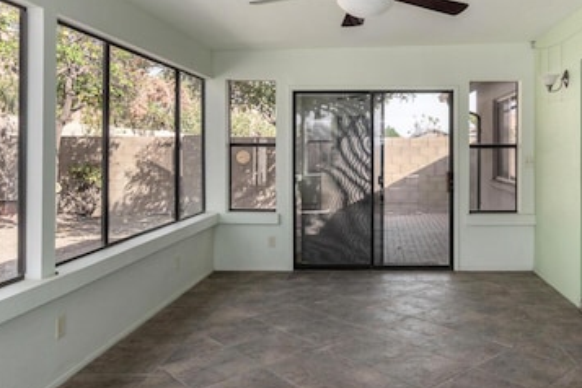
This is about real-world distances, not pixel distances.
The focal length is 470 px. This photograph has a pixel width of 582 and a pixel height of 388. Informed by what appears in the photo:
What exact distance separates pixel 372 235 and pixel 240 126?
1.94m

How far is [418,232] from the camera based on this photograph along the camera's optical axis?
5.30m

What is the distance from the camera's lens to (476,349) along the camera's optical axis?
10.4 ft

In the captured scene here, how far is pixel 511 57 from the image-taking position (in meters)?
4.61

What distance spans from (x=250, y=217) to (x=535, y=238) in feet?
10.3

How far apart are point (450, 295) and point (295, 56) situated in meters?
3.00

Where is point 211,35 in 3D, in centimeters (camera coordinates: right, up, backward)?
(-75, 156, -467)

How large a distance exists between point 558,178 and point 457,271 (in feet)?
4.99

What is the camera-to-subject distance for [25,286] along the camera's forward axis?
2917 mm

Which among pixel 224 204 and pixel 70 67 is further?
pixel 224 204

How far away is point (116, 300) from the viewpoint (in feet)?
12.5

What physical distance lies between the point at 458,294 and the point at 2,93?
12.2ft

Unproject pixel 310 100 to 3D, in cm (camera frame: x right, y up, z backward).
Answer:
(24, 107, -529)

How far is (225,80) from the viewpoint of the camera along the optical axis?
542cm

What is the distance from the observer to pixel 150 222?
178 inches

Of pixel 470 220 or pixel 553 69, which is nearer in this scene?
pixel 553 69

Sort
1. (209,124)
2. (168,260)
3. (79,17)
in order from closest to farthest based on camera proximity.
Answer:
(79,17) < (168,260) < (209,124)

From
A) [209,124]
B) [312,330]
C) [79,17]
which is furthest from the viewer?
[209,124]

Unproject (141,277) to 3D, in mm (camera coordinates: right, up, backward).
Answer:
(-1132, -633, -4137)

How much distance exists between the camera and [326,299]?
4429mm

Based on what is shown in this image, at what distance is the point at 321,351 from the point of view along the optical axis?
3.35 metres

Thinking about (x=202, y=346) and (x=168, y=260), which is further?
(x=168, y=260)

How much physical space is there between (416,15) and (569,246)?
8.04ft
